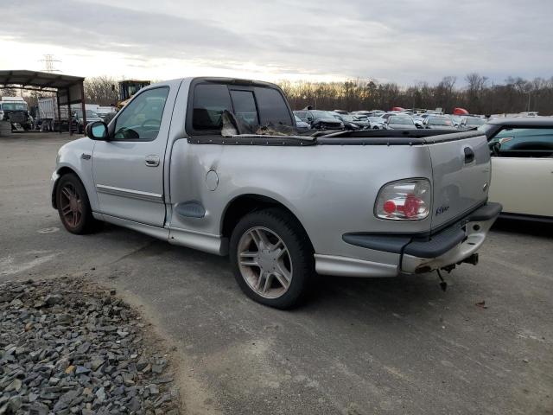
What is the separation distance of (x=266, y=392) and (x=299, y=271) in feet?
3.43

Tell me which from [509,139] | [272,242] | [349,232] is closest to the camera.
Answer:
[349,232]

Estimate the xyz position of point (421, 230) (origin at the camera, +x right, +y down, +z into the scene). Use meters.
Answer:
(0.97, 0.15, 3.04)

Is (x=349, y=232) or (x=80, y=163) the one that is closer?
(x=349, y=232)

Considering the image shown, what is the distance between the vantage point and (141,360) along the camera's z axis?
2990mm

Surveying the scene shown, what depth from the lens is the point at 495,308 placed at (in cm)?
395

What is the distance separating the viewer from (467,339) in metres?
3.39

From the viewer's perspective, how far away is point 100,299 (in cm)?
390

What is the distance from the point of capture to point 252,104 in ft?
16.9

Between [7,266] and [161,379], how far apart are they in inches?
117

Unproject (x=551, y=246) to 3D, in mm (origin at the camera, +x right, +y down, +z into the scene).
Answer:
(3519, 503, 5805)

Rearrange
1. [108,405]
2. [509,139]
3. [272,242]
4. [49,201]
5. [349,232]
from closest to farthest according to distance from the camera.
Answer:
[108,405] → [349,232] → [272,242] → [509,139] → [49,201]

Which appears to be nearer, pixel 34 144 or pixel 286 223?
pixel 286 223

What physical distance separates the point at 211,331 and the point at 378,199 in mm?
1604

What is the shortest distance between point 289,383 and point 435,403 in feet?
2.84

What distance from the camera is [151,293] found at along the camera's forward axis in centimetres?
416

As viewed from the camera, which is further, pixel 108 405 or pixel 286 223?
pixel 286 223

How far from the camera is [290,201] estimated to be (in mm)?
3408

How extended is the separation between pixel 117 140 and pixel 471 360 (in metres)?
4.10

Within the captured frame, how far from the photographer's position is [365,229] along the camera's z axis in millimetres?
3113

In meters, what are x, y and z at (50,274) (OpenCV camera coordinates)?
(-2.28, 0.67, 4.57)

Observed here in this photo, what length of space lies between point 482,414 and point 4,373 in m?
2.82

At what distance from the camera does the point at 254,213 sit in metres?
3.78
